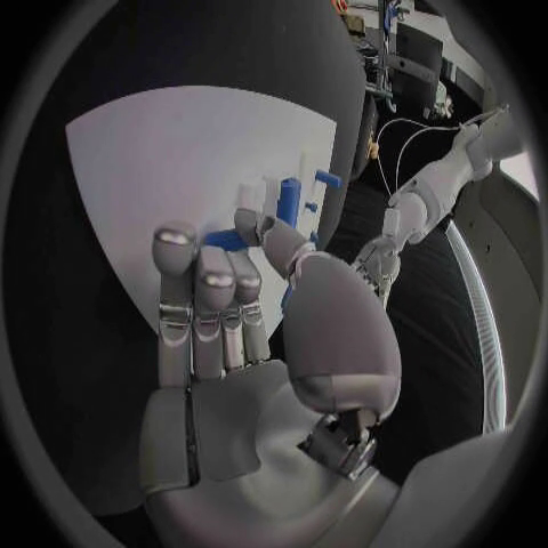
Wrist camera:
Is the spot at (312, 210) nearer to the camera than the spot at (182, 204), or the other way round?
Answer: spot at (182, 204)
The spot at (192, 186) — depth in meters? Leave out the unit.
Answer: 0.095
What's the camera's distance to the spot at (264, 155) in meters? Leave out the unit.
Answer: 0.138
